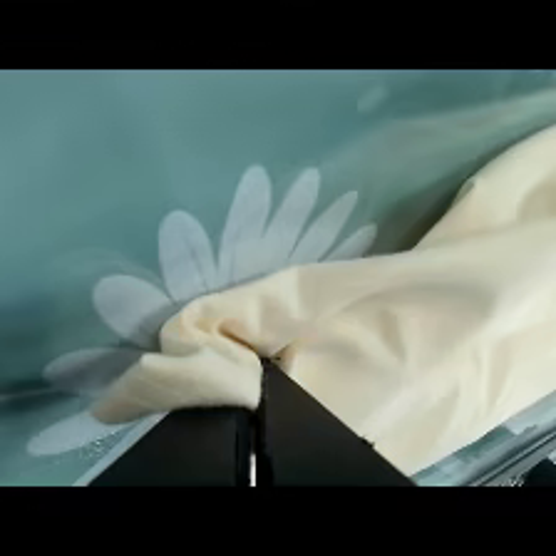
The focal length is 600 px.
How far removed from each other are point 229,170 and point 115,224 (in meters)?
0.027

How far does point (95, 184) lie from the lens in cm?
10.9

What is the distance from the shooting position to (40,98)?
9.5 centimetres

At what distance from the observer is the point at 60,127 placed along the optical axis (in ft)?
0.325

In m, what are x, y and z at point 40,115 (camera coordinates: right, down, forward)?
(-0.035, -0.028, 0.096)

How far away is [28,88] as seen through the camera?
9.3 centimetres

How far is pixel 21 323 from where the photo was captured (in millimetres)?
116

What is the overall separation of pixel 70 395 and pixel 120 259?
0.036m

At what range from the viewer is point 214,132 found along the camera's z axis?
118mm

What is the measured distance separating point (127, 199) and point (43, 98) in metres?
0.026

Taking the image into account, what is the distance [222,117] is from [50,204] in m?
0.037

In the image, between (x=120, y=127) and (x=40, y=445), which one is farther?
(x=40, y=445)

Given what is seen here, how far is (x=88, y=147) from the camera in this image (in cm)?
10.4

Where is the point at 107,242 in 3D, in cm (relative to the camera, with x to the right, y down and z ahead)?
(-3.0, -0.9, 11.8)

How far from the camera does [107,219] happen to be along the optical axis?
11.5 cm

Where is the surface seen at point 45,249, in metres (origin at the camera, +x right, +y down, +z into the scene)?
(-0.039, -0.007, 0.110)

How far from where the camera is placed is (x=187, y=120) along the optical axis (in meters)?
0.113

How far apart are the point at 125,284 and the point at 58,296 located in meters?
0.014
